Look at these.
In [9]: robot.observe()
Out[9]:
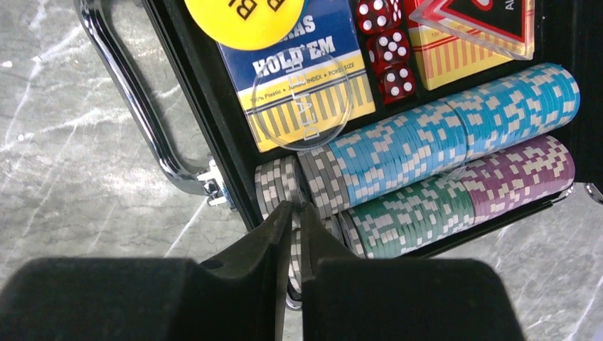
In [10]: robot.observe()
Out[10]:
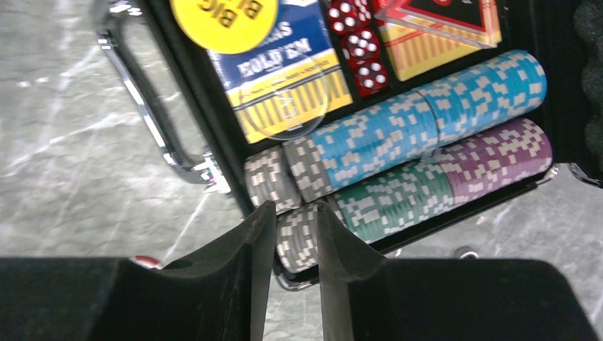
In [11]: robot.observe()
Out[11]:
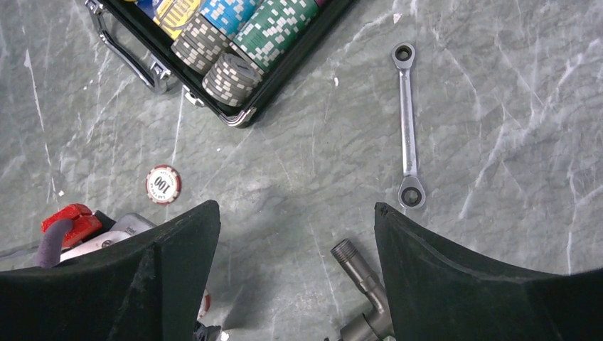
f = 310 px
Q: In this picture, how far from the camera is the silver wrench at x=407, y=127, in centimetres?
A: Close to 25.8 cm.
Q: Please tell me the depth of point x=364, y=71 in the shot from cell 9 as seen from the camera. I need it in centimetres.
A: It's roughly 15.6 cm from the lens.
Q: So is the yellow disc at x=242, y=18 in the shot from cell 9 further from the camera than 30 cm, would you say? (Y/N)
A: N
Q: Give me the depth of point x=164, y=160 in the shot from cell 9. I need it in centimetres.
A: Roughly 17.2 cm.
